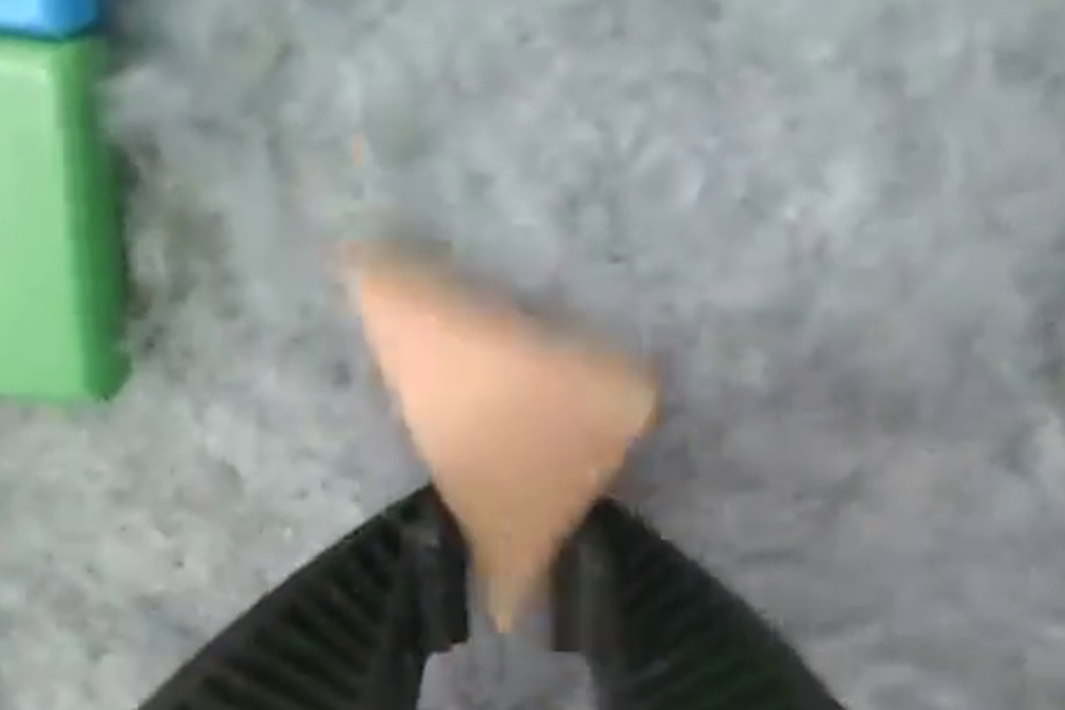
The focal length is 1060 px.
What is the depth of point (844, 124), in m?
0.10
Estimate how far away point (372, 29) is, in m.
0.10
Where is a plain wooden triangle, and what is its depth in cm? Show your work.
Pixel: (526, 416)
Edge pixels: (416, 444), (614, 355)
Apparent size = √((614 − 416)² + (444 − 355)²) = 217 px
True size ≈ 2.2 cm
Depth = focal length × true size ÷ apparent size = 1060 × 2.2 ÷ 217 = 10.7 cm
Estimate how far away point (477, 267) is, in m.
0.10
